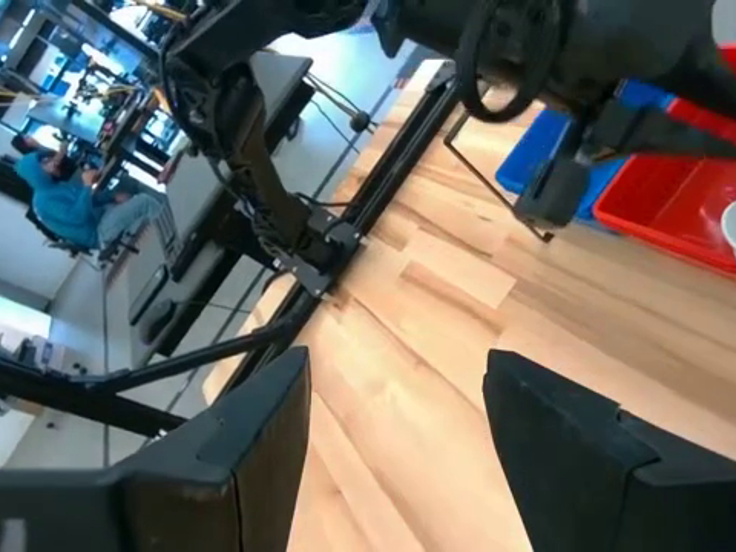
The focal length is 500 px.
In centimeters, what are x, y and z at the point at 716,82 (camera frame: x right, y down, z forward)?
(18.2, -10.1, 26.2)

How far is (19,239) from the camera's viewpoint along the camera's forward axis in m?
4.852

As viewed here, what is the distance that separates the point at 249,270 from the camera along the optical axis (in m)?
1.159

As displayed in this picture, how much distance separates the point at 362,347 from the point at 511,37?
1.625 ft

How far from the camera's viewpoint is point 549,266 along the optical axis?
532mm

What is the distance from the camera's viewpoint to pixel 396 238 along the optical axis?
75.4 centimetres

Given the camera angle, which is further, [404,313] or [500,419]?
[404,313]

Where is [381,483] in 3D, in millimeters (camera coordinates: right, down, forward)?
(14, 232, 552)

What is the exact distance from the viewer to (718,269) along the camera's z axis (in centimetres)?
31.8

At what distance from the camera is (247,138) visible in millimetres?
501

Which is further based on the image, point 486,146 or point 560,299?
point 486,146

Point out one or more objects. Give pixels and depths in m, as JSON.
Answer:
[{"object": "seated person", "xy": [63, 200], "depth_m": 3.754}]

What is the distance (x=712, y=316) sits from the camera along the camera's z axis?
1.311 ft

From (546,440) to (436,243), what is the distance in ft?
1.999

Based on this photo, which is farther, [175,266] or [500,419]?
[175,266]

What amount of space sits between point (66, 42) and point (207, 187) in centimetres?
400.6

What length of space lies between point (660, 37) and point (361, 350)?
0.535 m

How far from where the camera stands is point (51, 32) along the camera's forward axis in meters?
3.989
